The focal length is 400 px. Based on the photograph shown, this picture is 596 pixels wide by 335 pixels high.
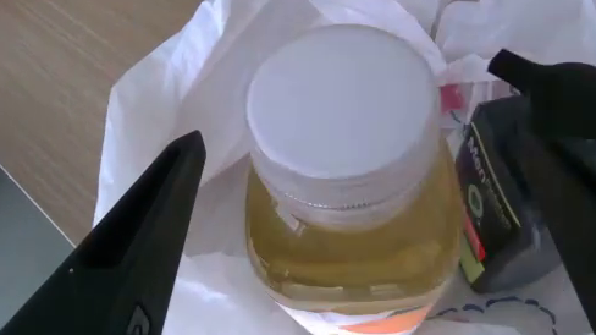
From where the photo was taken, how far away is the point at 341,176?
80 mm

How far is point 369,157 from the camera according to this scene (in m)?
0.082

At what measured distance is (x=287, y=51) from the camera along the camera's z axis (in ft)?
0.317

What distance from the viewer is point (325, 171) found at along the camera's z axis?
81mm

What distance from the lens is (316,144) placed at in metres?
0.084

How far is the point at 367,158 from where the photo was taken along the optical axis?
0.082 m

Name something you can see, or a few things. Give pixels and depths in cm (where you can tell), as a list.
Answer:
- white cap (347,190): 8.2 cm
- small dark bottle (492,219)

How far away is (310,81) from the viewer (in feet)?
0.303

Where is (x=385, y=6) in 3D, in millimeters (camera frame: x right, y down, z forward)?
(53, -98, 238)

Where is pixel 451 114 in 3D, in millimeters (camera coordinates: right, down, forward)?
(93, -32, 234)

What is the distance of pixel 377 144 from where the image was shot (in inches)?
3.26
